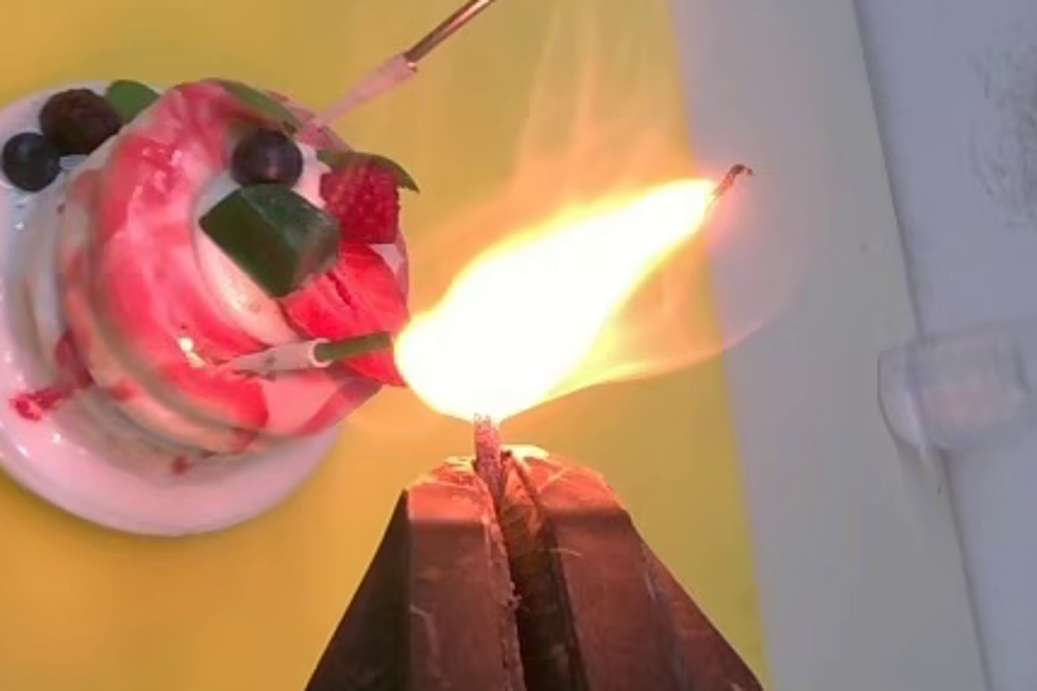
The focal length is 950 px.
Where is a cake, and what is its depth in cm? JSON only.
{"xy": [216, 233], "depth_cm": 19.0}
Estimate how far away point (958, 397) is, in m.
0.568
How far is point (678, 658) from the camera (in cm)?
6.8
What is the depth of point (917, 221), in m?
0.650
